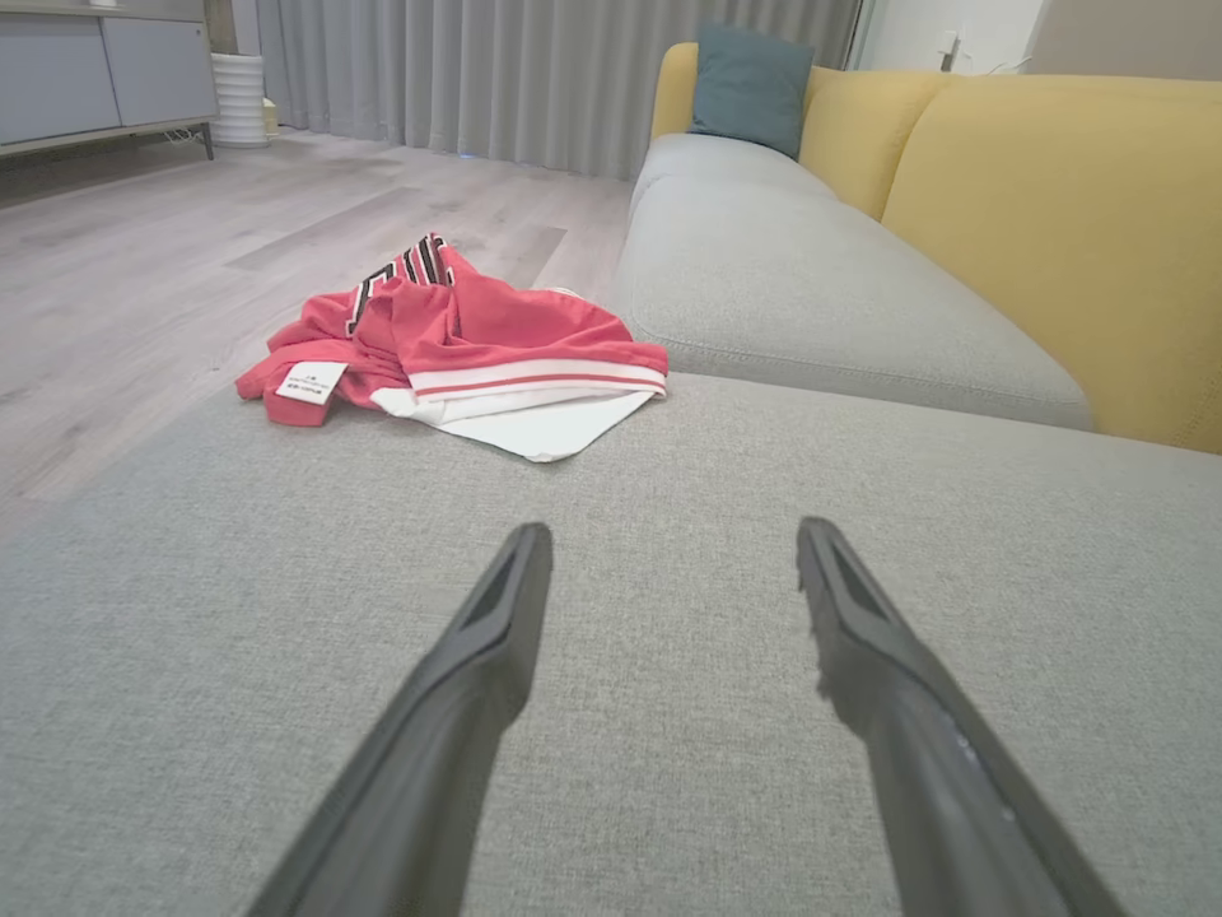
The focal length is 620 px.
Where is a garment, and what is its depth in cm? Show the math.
Location: (463, 348)
Edges: (298, 320), (664, 373)
Span in the image = √((664 − 298)² + (373 − 320)²) = 370 px
Actual span ≈ 22.5 cm
Depth = focal length × actual span ÷ span in the image = 620 × 22.5 ÷ 370 = 37.7 cm
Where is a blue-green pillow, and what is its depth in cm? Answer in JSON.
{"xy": [752, 65], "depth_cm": 238.4}
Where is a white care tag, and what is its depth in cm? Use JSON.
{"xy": [311, 380], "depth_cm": 33.2}
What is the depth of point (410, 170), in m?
2.813
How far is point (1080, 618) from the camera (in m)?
0.278
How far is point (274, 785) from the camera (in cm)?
18.0
